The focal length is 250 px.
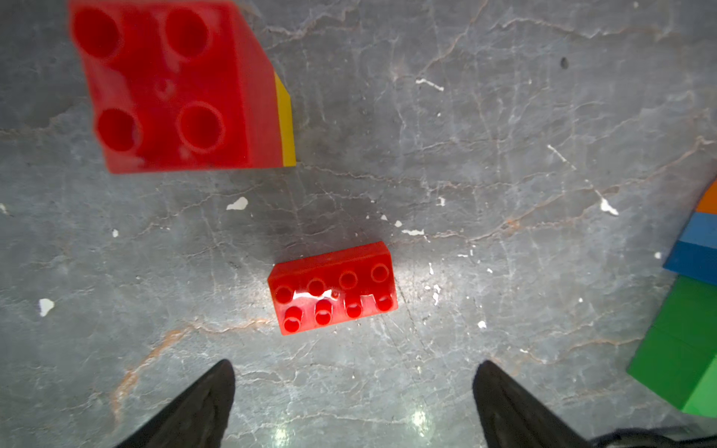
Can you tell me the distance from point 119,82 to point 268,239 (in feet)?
0.314

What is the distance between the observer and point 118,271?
13.4cm

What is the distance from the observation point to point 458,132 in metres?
0.136

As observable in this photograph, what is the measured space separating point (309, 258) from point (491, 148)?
117 millimetres

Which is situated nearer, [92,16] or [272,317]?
[92,16]

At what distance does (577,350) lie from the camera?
0.179 meters

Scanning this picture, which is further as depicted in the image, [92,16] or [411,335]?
[411,335]

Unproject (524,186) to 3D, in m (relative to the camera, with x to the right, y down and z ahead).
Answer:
(0.099, -0.023, 0.147)

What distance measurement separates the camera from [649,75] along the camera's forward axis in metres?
0.140

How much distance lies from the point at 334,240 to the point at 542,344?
6.36 inches

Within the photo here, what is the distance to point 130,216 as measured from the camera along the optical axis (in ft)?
0.421

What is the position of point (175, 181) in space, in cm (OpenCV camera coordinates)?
(-9.2, -2.2, 12.7)

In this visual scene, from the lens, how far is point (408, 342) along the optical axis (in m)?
0.162

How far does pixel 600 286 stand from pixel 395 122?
17.3 cm

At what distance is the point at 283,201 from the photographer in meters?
0.135

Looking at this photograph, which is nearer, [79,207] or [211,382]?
[211,382]

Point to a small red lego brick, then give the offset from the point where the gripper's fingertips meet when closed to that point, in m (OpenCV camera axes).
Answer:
[333, 287], offset (-0.012, -0.021, 0.034)

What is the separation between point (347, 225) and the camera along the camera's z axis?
0.142 m
